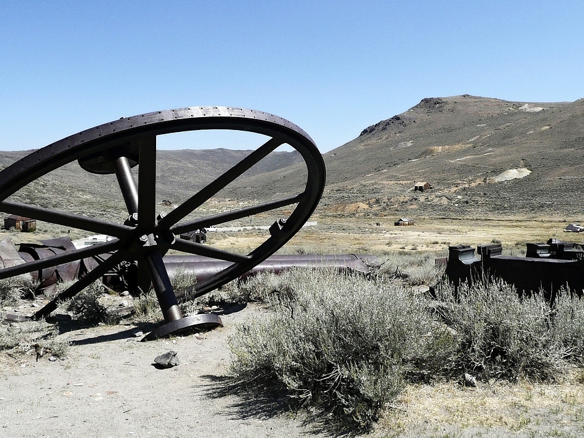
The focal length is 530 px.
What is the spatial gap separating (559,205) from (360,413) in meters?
44.2

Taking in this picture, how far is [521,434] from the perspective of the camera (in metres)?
3.17

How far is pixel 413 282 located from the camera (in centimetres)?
905

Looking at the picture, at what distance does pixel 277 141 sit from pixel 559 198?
1772 inches

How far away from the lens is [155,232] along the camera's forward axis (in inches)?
235

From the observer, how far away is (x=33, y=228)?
2559cm

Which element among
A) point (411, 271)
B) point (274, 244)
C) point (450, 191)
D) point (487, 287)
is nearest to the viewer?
point (487, 287)

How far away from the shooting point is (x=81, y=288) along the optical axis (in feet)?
21.4

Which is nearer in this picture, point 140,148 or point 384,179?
point 140,148

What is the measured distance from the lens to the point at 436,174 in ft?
213

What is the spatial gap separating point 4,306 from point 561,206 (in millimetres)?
42847

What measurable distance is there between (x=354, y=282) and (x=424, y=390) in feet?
6.50

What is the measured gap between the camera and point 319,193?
21.6 ft

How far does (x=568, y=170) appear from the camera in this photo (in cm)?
5244

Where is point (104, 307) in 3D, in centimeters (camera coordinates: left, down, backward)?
(245, 116, -693)

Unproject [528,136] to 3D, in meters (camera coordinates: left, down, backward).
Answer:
(-33.28, -11.59, -74.77)

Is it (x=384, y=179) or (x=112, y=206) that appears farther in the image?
(x=384, y=179)

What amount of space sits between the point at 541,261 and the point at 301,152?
2.81m

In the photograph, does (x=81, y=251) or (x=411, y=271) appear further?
(x=411, y=271)

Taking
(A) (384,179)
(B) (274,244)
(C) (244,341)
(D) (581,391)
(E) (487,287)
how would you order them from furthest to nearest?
(A) (384,179)
(B) (274,244)
(E) (487,287)
(C) (244,341)
(D) (581,391)

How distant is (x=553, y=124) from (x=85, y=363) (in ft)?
271

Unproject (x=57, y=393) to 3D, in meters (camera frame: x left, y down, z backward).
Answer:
(1.84, 1.37, -4.16)

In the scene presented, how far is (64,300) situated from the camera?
6768mm
